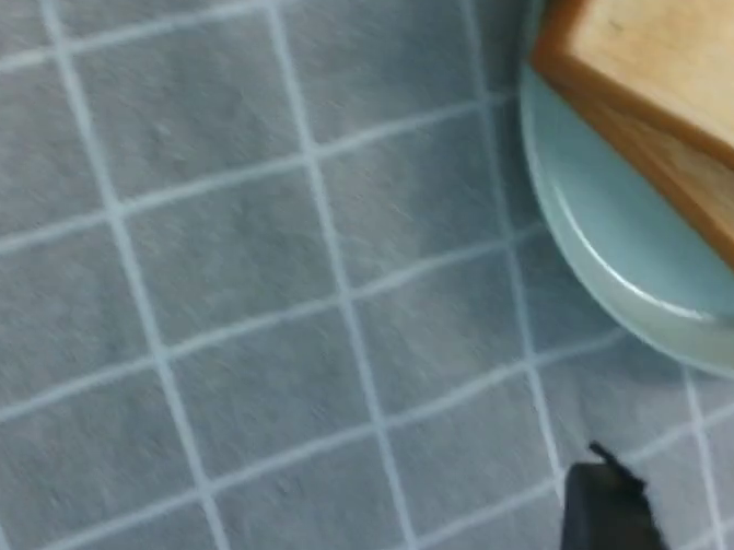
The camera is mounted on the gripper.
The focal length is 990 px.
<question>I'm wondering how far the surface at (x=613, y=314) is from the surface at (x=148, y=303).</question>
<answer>11.9 centimeters.</answer>
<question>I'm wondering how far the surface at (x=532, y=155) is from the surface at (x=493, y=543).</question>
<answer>11.4 centimeters.</answer>
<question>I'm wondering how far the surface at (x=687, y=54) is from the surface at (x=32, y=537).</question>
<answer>19.3 centimeters.</answer>
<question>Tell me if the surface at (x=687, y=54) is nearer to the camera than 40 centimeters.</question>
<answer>Yes.</answer>
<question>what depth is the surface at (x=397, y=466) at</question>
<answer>26.6 centimeters.</answer>
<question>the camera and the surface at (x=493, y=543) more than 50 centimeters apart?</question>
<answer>No.</answer>
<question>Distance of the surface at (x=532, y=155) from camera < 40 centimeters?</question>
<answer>Yes.</answer>
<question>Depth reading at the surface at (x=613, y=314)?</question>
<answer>25.9 centimeters.</answer>
